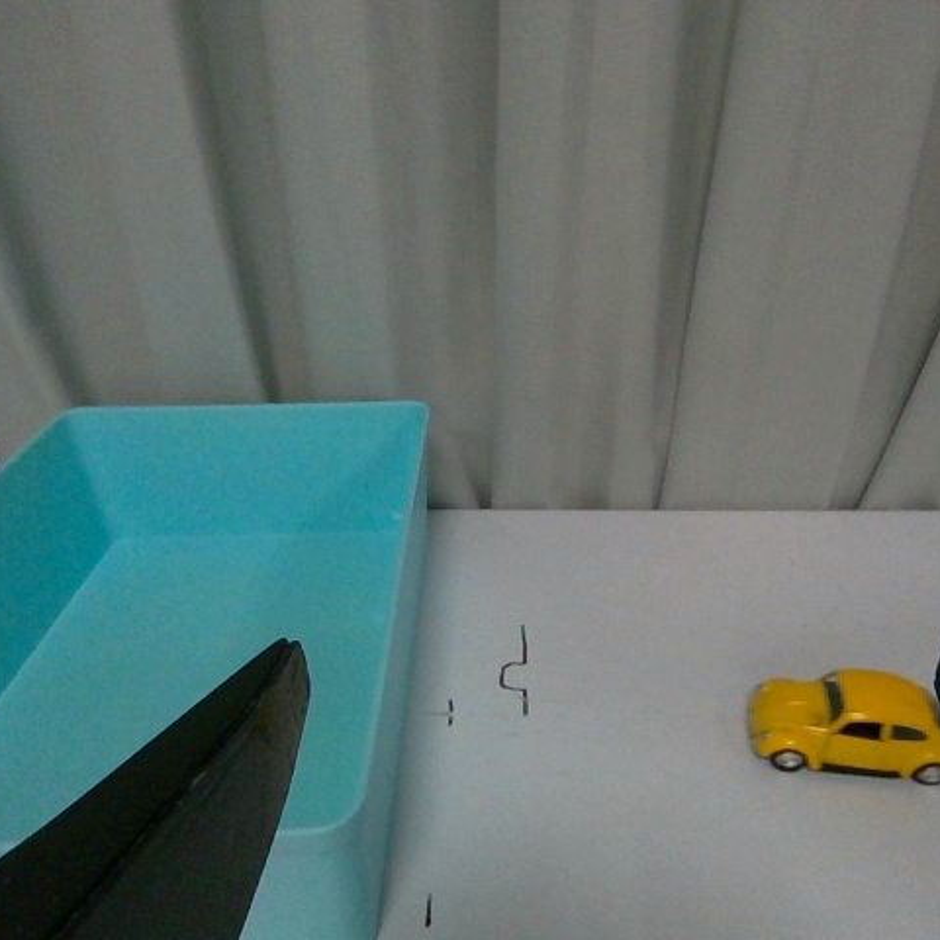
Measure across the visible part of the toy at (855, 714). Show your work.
Actual size ≈ 5.1 cm
Endpoints: (850, 773), (859, 669)
Apparent size = √((859 − 850)² + (773 − 669)²) = 104 px
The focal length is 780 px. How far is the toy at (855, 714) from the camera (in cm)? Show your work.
Depth = focal length × actual size / apparent size = 780 × 5.1 / 104 = 38.2 cm
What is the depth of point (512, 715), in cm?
42.5
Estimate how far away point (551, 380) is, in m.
0.529
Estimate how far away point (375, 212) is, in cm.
46.0
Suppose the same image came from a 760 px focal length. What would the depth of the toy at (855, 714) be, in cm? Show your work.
Depth = focal length × actual size / apparent size = 760 × 5.1 / 104 = 37.3 cm
